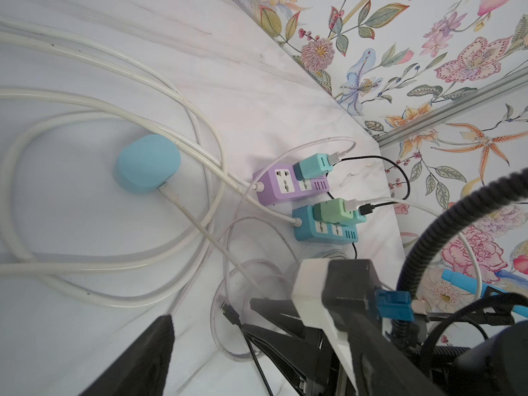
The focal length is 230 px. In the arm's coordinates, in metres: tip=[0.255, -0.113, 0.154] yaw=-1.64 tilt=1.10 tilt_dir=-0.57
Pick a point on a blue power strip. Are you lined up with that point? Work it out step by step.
Blue power strip: pixel (316, 232)
Going straight down, the gripper lands at: (144, 320)
Offset right in the picture: about 0.218 m
Offset up in the picture: about 0.108 m
Picture right, in the arm's axes = (cos(yaw), sin(yaw)) = (cos(-1.64), sin(-1.64)) = (-0.069, -0.998)
Picture up, in the arm's axes = (-sin(yaw), cos(yaw)) = (0.998, -0.069)
Move = offset right * picture right + offset up * picture up = 0.218 * (-0.069, -0.998) + 0.108 * (0.998, -0.069) = (0.093, -0.225) m
New position = tip + move = (0.255, -0.113) + (0.093, -0.225) = (0.348, -0.338) m
Length of the move = sqrt(0.093^2 + (-0.225)^2) = 0.243 m
Lined up (within 0.02 m)? 0.243 >= 0.02, so no
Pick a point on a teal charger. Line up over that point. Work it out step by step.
Teal charger: pixel (148, 162)
Going straight down, the gripper lands at: (144, 320)
Offset right in the picture: about -0.029 m
Offset up in the picture: about 0.118 m
Picture right, in the arm's axes = (cos(yaw), sin(yaw)) = (cos(-1.64), sin(-1.64)) = (-0.069, -0.998)
Picture up, in the arm's axes = (-sin(yaw), cos(yaw)) = (0.998, -0.069)
Move = offset right * picture right + offset up * picture up = -0.029 * (-0.069, -0.998) + 0.118 * (0.998, -0.069) = (0.120, 0.021) m
New position = tip + move = (0.255, -0.113) + (0.120, 0.021) = (0.375, -0.092) m
Length of the move = sqrt(0.120^2 + 0.021^2) = 0.122 m
Lined up before moving (within 0.02 m)? 0.122 >= 0.02, so no
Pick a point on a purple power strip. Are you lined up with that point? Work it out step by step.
Purple power strip: pixel (284, 189)
Going straight down, the gripper lands at: (144, 320)
Offset right in the picture: about 0.147 m
Offset up in the picture: about 0.152 m
Picture right, in the arm's axes = (cos(yaw), sin(yaw)) = (cos(-1.64), sin(-1.64)) = (-0.069, -0.998)
Picture up, in the arm's axes = (-sin(yaw), cos(yaw)) = (0.998, -0.069)
Move = offset right * picture right + offset up * picture up = 0.147 * (-0.069, -0.998) + 0.152 * (0.998, -0.069) = (0.142, -0.157) m
New position = tip + move = (0.255, -0.113) + (0.142, -0.157) = (0.397, -0.270) m
Length of the move = sqrt(0.142^2 + (-0.157)^2) = 0.212 m
Lined up (within 0.02 m)? 0.212 >= 0.02, so no
